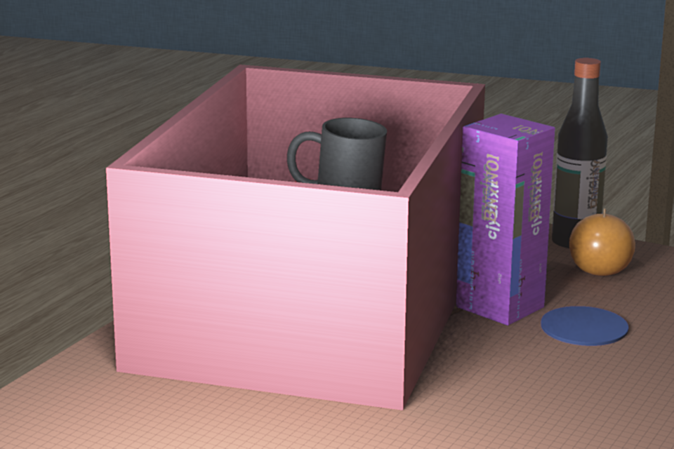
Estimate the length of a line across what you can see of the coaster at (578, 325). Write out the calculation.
Real span ≈ 9.3 cm
Edge pixels: (541, 322), (627, 329)
Apparent span = √((627 − 541)² + (329 − 322)²) = 86 px
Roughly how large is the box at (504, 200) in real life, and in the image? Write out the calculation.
Real span ≈ 22.6 cm
Edge pixels: (497, 321), (509, 115)
Apparent span = √((509 − 497)² + (321 − 115)²) = 206 px
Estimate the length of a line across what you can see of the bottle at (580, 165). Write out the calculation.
Real span ≈ 20.4 cm
Edge pixels: (576, 224), (588, 58)
Apparent span = √((588 − 576)² + (224 − 58)²) = 166 px
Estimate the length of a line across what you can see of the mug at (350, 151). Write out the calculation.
Real span ≈ 10.5 cm
Edge pixels: (289, 146), (384, 155)
Apparent span = √((384 − 289)² + (155 − 146)²) = 95 px
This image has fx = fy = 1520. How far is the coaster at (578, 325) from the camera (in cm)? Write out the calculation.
Depth = focal length × real span / apparent span = 1520 × 9.3 / 86 = 164.4 cm
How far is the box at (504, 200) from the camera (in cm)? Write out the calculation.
Depth = focal length × real span / apparent span = 1520 × 22.6 / 206 = 166.8 cm
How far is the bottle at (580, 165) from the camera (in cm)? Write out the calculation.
Depth = focal length × real span / apparent span = 1520 × 20.4 / 166 = 186.8 cm
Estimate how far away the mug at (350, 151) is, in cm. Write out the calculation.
Depth = focal length × real span / apparent span = 1520 × 10.5 / 95 = 168.0 cm
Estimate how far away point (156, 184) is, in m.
1.463
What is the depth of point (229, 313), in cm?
149.1
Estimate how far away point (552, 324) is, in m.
1.655
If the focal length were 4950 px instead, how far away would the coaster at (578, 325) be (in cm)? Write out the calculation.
Depth = focal length × real span / apparent span = 4950 × 9.3 / 86 = 535.3 cm
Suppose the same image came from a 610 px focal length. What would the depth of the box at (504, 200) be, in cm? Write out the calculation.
Depth = focal length × real span / apparent span = 610 × 22.6 / 206 = 66.9 cm
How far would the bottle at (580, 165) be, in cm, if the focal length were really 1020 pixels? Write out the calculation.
Depth = focal length × real span / apparent span = 1020 × 20.4 / 166 = 125.3 cm
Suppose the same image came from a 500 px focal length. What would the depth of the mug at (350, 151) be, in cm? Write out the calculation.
Depth = focal length × real span / apparent span = 500 × 10.5 / 95 = 55.3 cm
